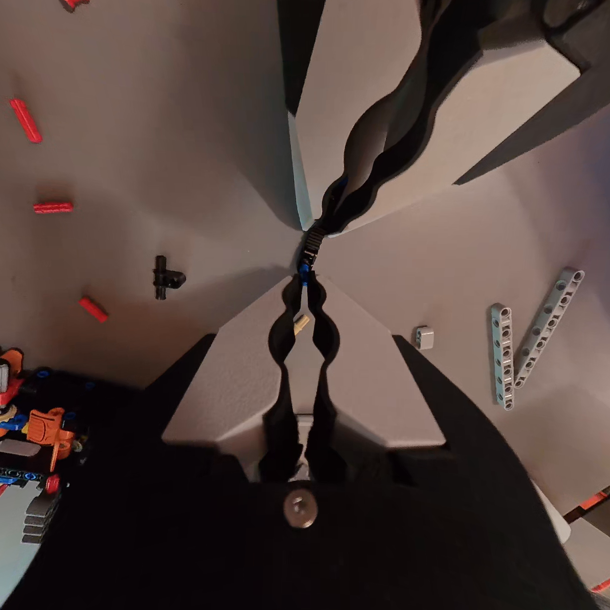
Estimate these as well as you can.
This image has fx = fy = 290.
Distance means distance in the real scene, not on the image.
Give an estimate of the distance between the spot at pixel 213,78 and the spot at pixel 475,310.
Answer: About 192 mm
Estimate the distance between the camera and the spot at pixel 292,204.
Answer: About 152 mm
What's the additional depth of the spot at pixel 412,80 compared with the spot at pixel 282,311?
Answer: About 28 mm
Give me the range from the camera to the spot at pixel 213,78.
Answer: About 128 mm
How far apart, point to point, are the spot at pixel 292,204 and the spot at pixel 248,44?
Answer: About 67 mm
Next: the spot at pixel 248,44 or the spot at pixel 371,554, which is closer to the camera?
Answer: The spot at pixel 371,554
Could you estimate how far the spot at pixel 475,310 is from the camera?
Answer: About 189 mm
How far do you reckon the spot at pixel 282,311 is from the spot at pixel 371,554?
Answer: About 72 mm
